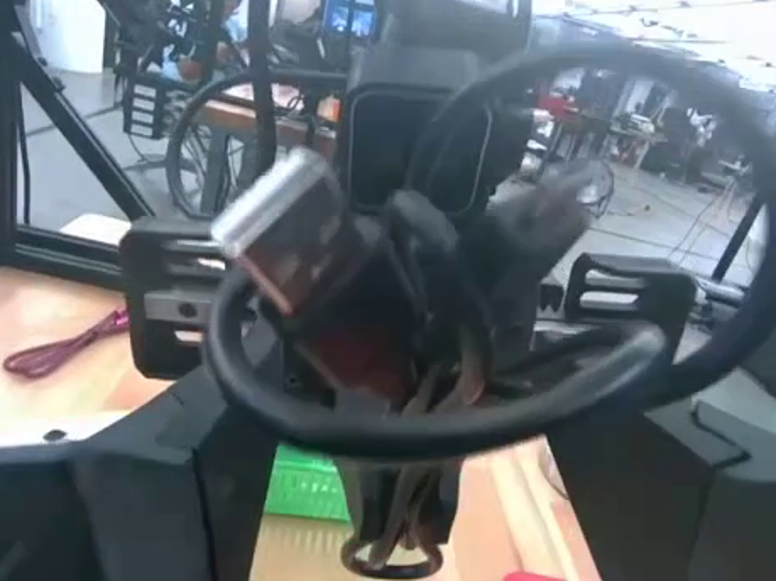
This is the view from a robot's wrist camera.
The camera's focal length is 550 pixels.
The silver plug at <284, 227> is at a depth of 0.081 m.
In the wrist camera view, aligning the jaws with the silver plug at <284, 227> takes a move of 0.023 m to the left and 0.034 m up.
